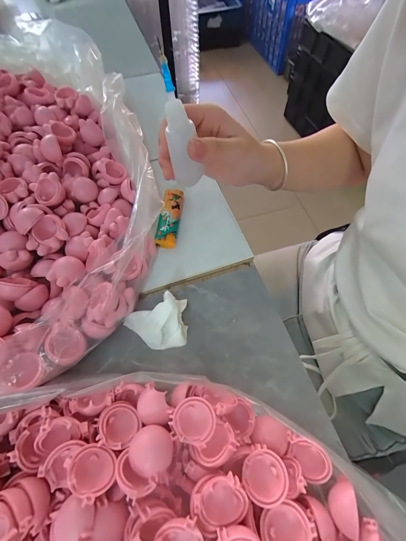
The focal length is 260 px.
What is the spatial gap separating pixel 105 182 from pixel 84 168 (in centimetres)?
2.5

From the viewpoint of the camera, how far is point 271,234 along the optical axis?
57.9cm

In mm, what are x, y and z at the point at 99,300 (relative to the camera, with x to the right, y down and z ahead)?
(-85, 25, 217)

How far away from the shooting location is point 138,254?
254mm

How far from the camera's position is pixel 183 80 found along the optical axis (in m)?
1.545

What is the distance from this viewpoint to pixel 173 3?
1.308m

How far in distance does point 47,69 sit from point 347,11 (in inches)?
51.35

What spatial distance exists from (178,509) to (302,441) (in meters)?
0.096

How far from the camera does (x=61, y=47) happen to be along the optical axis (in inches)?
18.18

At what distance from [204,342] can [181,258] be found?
0.093m

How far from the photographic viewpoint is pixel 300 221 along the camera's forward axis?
57.4cm

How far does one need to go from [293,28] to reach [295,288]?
2.104 m

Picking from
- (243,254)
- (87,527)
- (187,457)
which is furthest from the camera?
(243,254)

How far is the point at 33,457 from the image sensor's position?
180mm

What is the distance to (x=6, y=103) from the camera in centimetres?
33.1

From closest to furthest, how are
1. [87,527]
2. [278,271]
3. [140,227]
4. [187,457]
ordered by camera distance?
1. [87,527]
2. [187,457]
3. [140,227]
4. [278,271]

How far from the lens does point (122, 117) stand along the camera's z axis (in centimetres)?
33.2

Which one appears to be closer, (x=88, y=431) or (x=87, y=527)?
(x=87, y=527)

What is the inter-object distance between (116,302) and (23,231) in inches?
4.42

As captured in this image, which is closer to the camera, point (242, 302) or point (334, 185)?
point (242, 302)

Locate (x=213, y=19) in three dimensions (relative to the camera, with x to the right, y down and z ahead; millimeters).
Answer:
(86, -1973, 2069)

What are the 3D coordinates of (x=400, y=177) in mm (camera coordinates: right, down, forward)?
(160, -75, 213)

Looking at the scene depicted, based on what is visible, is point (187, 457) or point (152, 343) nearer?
point (187, 457)
